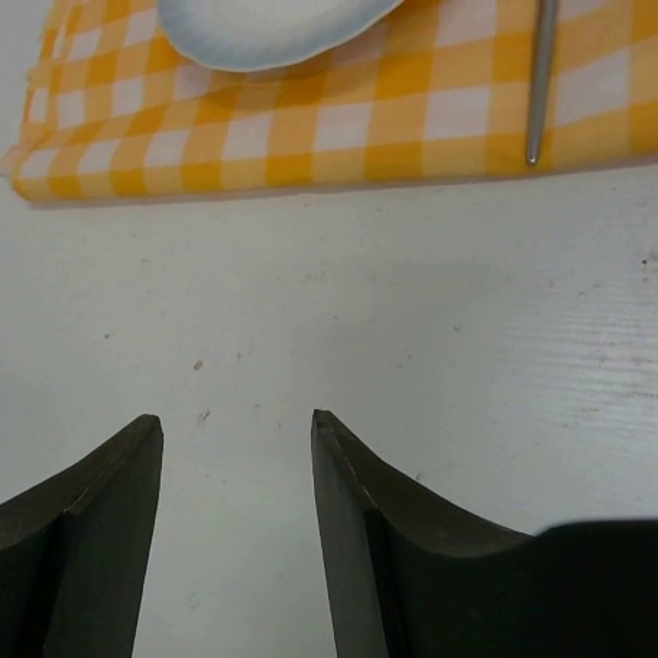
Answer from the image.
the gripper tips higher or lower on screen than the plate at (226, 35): lower
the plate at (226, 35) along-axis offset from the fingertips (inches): 9.2
